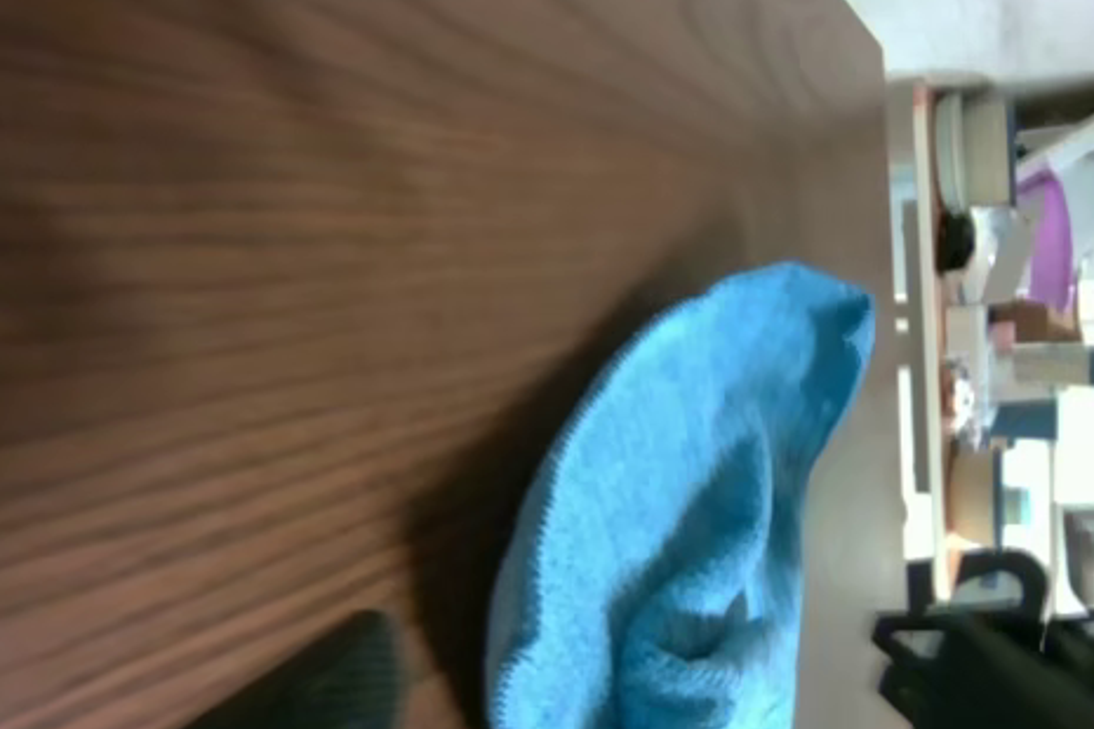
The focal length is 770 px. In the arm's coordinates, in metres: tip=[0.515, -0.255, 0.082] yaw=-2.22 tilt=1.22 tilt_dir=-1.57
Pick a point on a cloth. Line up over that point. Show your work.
Cloth: pixel (645, 593)
Spot straight below the gripper: (188, 600)
Offset right in the image ≈ 0.163 m
Offset up in the image ≈ -0.016 m
Image right, in the arm's axes = (cos(yaw), sin(yaw)) = (cos(-2.22), sin(-2.22)) = (-0.605, -0.797)
Image up, in the arm's axes = (-sin(yaw), cos(yaw)) = (0.797, -0.605)
Move = offset right × image right + offset up × image up = 0.163 × (-0.605, -0.797) + (-0.016) × (0.797, -0.605) = (-0.111, -0.120) m
Target = tip + move = (0.515, -0.255) + (-0.111, -0.120) = (0.404, -0.375) m
Length of the move = √((-0.111)² + (-0.120)²) = 0.163 m
Lined up already (within 0.02 m)? 0.163 ≥ 0.02, so no
